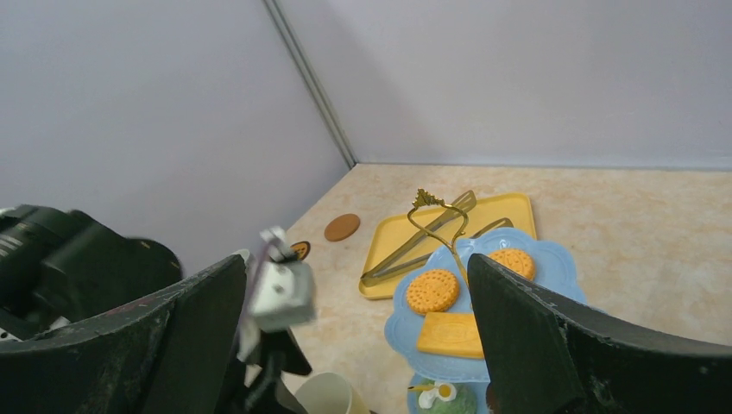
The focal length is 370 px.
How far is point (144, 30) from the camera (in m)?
0.758
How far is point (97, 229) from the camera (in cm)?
22.3
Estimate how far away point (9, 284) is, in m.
0.217
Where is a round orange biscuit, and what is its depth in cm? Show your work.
Location: (433, 291)
Edge pixels: (406, 295), (459, 287)
Size in pixels = √((459 - 406)² + (295 - 287)²) = 54 px
True size ≈ 4.7 cm
Depth = focal length × true size / size in pixels = 370 × 4.7 / 54 = 32.2 cm
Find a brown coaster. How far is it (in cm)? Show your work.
Location: (342, 228)
Edge pixels: (325, 236), (358, 218)
Size in pixels = √((358 - 325)² + (236 - 218)²) = 38 px
True size ≈ 8.8 cm
Depth = focal length × true size / size in pixels = 370 × 8.8 / 38 = 85.7 cm
